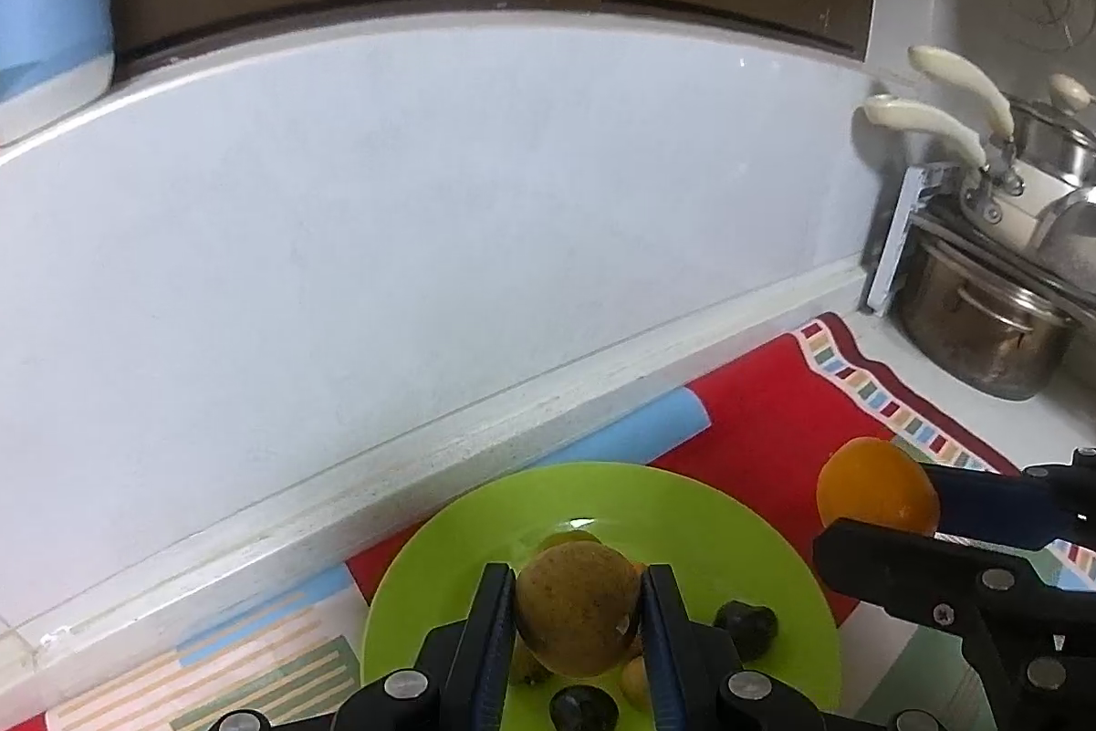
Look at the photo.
If the wrist camera were aimed at the brownish-green fruit at pixel (575, 590), which way should it pan to aim at the orange fruit at pixel (869, 479), right or left? Answer: right
If the orange fruit at pixel (869, 479) were turned to face toward the brownish-green fruit at pixel (575, 590), which way would it face in the image, right or left? Answer: left
